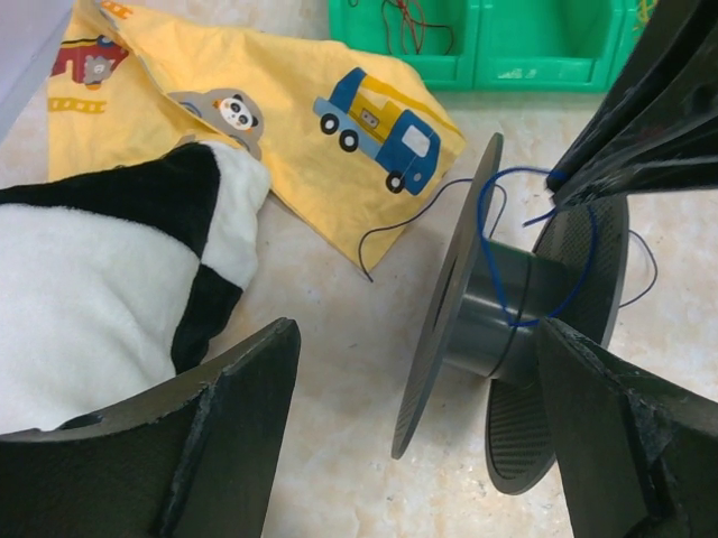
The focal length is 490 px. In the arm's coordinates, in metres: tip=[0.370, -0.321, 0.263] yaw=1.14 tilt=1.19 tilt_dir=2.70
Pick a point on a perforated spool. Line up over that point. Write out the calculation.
Perforated spool: at (519, 451)
Where the gripper would land: (404, 392)
Offset right in the picture ≈ 0.060 m
Offset up in the picture ≈ -0.038 m
Picture right, in the arm's axes = (cos(yaw), sin(yaw)) = (cos(1.14), sin(1.14)) = (0.418, 0.909)
Picture up, in the arm's axes = (-sin(yaw), cos(yaw)) = (-0.909, 0.418)
Move = offset right × picture right + offset up × picture up = 0.060 × (0.418, 0.909) + (-0.038) × (-0.909, 0.418) = (0.060, 0.039) m
Goal = tip + move = (0.370, -0.321) + (0.060, 0.039) = (0.430, -0.282) m
Distance to move = √(0.060² + 0.039²) = 0.072 m
Lined up before the move (within 0.02 m)? 0.072 ≥ 0.02, so no
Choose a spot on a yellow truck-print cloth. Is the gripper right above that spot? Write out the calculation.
Yellow truck-print cloth: at (163, 81)
Where the gripper would land: (404, 392)
Offset right in the picture ≈ -0.203 m
Offset up in the picture ≈ 0.242 m
Picture right, in the arm's axes = (cos(yaw), sin(yaw)) = (cos(1.14), sin(1.14)) = (0.418, 0.909)
Picture up, in the arm's axes = (-sin(yaw), cos(yaw)) = (-0.909, 0.418)
Move = offset right × picture right + offset up × picture up = -0.203 × (0.418, 0.909) + 0.242 × (-0.909, 0.418) = (-0.305, -0.083) m
Goal = tip + move = (0.370, -0.321) + (-0.305, -0.083) = (0.065, -0.404) m
Distance to move = √((-0.305)² + (-0.083)²) = 0.316 m
Lined up (within 0.02 m)? 0.316 ≥ 0.02, so no
